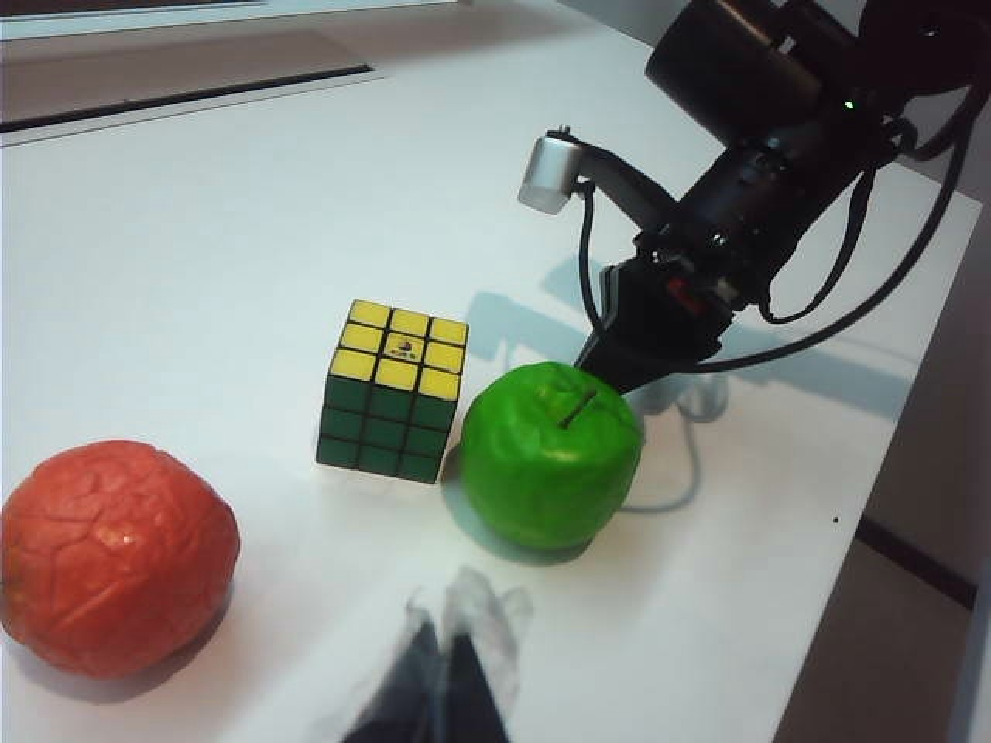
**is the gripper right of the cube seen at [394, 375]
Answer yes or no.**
yes

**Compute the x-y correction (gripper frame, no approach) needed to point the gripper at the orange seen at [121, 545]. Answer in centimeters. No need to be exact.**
In gripper coordinates, pointing the fingers straight at the orange seen at [121, 545] calls for a shift of 11 cm to the left and 7 cm down.

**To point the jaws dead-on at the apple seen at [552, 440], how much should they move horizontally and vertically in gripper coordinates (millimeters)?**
To center the apple seen at [552, 440] on the tool axis, the gripper moves 25 mm to the right and 84 mm down.

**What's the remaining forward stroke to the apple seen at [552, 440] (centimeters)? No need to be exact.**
That'd be 17 cm.

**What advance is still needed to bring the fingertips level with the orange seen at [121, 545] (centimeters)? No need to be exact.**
Still 9 cm.

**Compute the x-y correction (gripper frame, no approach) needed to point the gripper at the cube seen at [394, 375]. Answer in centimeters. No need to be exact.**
The alignment correction needed for the cube seen at [394, 375] in the end effector's frame is 4 cm to the left and 7 cm down.

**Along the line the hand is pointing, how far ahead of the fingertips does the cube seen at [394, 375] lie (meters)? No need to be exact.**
It's 0.20 m.

